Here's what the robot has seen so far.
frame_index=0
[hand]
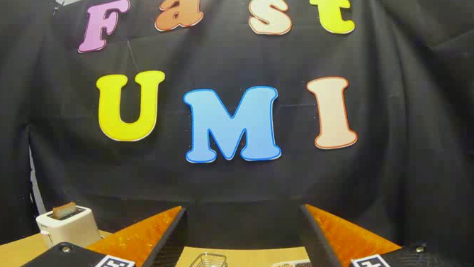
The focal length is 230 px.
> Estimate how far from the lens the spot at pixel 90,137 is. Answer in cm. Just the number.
80.3
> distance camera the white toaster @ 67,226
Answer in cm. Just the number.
48.8
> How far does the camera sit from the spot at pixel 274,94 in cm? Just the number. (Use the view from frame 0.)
76.0
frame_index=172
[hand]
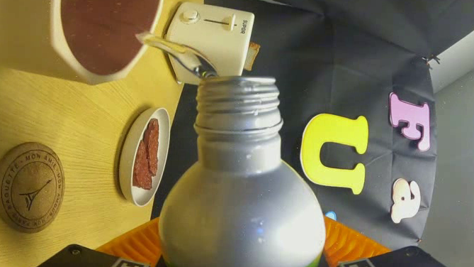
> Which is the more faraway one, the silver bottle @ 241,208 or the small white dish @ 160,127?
small white dish
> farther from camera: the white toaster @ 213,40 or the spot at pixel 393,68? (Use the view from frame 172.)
spot at pixel 393,68
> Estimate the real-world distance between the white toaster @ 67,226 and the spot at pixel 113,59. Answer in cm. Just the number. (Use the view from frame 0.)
74.0
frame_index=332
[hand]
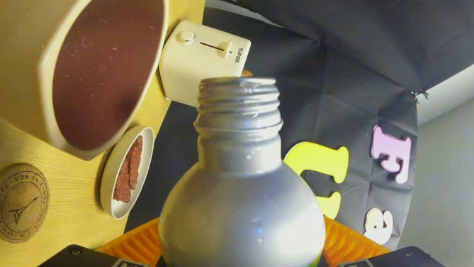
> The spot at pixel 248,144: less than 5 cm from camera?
No.
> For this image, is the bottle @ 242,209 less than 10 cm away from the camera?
Yes.
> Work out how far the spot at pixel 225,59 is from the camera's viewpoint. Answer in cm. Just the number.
43.2
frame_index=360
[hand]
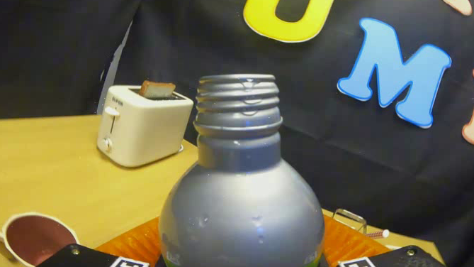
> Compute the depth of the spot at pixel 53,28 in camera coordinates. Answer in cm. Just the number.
62.1
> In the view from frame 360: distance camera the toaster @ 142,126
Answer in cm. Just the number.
42.8
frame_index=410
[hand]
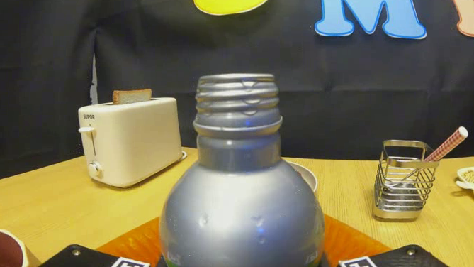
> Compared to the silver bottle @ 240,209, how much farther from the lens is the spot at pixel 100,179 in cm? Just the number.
29.8
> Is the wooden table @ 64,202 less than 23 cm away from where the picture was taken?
No.
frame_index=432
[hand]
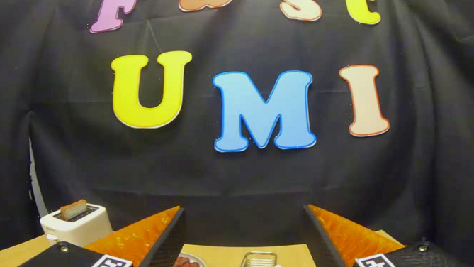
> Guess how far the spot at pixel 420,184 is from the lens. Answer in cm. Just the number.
61.7
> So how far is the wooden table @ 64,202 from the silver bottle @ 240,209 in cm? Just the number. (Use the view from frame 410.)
38.3
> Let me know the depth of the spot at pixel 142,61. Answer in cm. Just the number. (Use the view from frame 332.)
11.2
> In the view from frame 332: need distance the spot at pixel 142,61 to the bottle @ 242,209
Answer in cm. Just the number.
9.8
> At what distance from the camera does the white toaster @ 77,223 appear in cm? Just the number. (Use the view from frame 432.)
42.2
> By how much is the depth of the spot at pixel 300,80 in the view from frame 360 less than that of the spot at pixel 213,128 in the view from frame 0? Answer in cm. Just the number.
15.0
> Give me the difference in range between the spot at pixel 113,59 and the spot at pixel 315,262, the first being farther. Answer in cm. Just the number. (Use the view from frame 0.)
71.8
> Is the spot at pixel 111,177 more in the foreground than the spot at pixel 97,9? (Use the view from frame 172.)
No.
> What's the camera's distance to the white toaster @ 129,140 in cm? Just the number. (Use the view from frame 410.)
37.2
